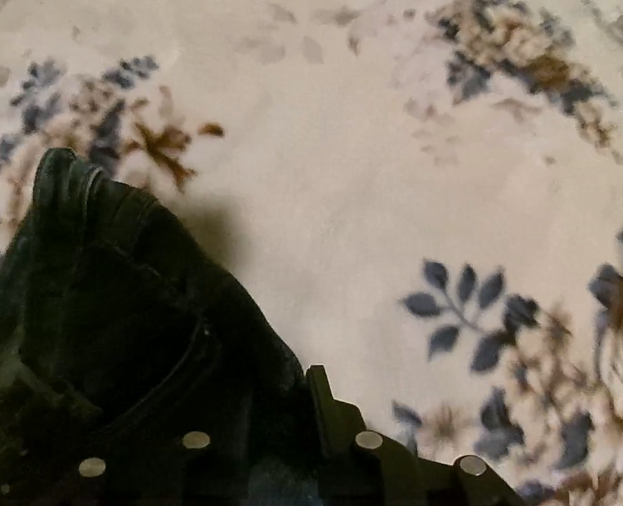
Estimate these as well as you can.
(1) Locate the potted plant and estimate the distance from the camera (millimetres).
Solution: I don't see the potted plant anywhere in the frame.
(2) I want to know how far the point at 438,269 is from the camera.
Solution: around 175 millimeters
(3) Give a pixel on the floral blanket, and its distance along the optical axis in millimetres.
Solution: 331,185, 179 millimeters
